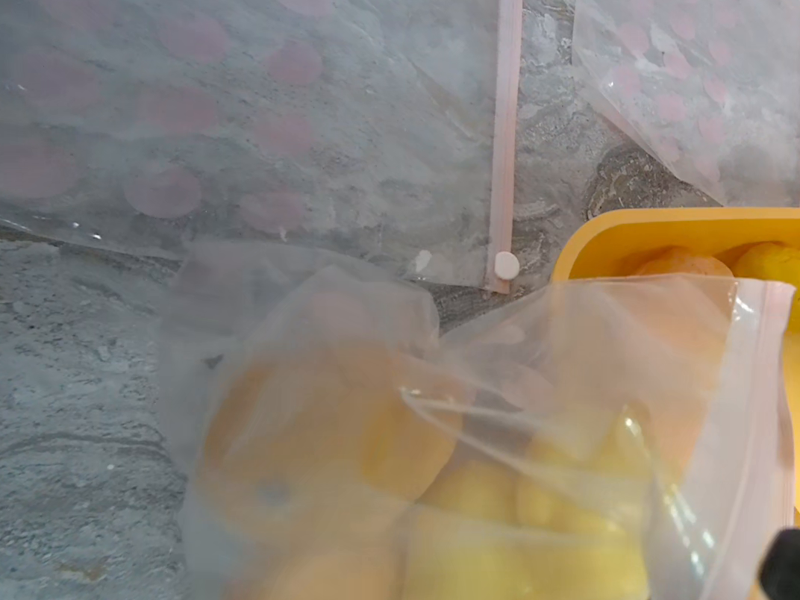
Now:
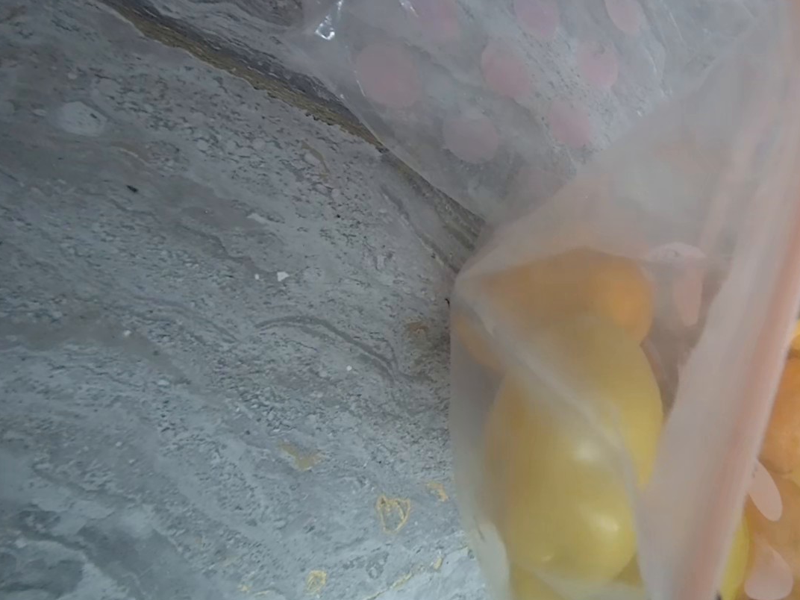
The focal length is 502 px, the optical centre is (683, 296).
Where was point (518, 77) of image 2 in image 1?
[197, 111]
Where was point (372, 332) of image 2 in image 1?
[123, 423]
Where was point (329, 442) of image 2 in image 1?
[118, 544]
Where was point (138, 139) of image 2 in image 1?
out of view
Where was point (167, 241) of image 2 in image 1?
out of view
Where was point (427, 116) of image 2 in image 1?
[98, 190]
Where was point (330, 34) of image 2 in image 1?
out of view
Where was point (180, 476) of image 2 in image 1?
out of view
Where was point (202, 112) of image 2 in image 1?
out of view
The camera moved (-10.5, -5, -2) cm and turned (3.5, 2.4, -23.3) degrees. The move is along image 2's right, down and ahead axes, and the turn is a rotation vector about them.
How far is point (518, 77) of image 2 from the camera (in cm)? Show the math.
Match in image 1: (197, 111)
Lens distortion: small, but non-square pixels can throw off triangulation
Estimated depth: about 25.3 cm
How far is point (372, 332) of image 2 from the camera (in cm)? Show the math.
Match in image 1: (123, 423)
Lens distortion: small, but non-square pixels can throw off triangulation
Estimated depth: about 21.2 cm
